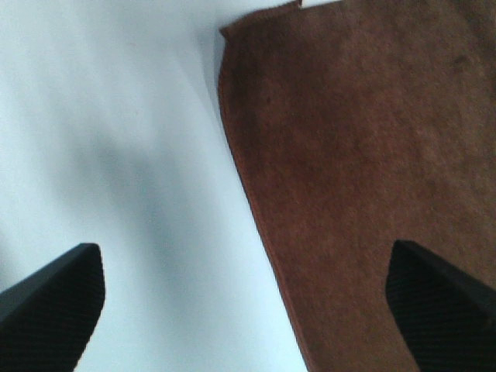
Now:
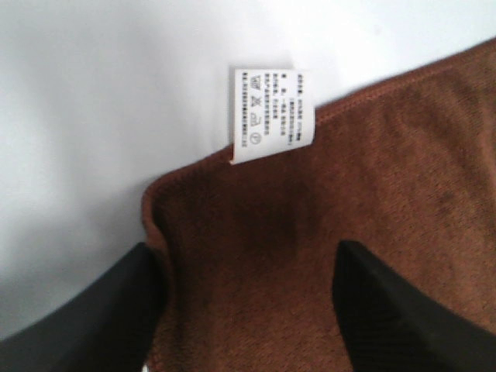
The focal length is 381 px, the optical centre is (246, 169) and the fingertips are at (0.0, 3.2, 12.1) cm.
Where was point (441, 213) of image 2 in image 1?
[455, 71]
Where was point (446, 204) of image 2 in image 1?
[460, 65]
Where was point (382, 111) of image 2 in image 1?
out of view
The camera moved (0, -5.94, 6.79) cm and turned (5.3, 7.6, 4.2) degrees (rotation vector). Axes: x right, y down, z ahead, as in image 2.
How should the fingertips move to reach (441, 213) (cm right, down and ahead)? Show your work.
Same point in image 1: (455, 71)
Lens distortion: small
Without the rotation = (455, 71) rotated by (-5.3, -7.6, -4.2) degrees = (384, 100)
Shift in y = 100 − 213 = -113 px
Pixels from centre = 100 − 169 = -69 px
Depth = (focal length × move down − pixels from centre × move ahead) / shift = (381 × (-5.94) − (-69) × 6.79) / (-113) = (-2263.14 − (-468.51)) / (-113) = -1794.63 / (-113) = 15.9 cm
Right of the camera = (x − centre x) × depth / focal length = (441 − 246) × 15.9 / 381 = 8.1 cm
Down from the camera = (y − centre y) × depth / focal length = (213 − 169) × 15.9 / 381 = 1.8 cm
Offset = (right, down, depth) − fingertips = (8.1, 1.8, 15.9) − (0.0, 3.2, 12.1) = (8.1, -1.4, 3.8) cm
If I closed now, would that point be between the fingertips? no
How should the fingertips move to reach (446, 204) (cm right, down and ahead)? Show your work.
Same point in image 1: (460, 65)
Lens distortion: small
Without the rotation = (460, 65) rotated by (-5.3, -7.6, -4.2) degrees = (388, 95)
Shift in y = 95 − 204 = -109 px
Pixels from centre = 95 − 169 = -74 px
Depth = (focal length × move down − pixels from centre × move ahead) / shift = (381 × (-5.94) − (-74) × 6.79) / (-109) = (-2263.14 − (-502.46)) / (-109) = -1760.68 / (-109) = 16.2 cm
Right of the camera = (x − centre x) × depth / focal length = (446 − 246) × 16.2 / 381 = 8.5 cm
Down from the camera = (y − centre y) × depth / focal length = (204 − 169) × 16.2 / 381 = 1.5 cm
Offset = (right, down, depth) − fingertips = (8.5, 1.5, 16.2) − (0.0, 3.2, 12.1) = (8.5, -1.7, 4.1) cm
If I closed now, would that point be between the fingertips? no
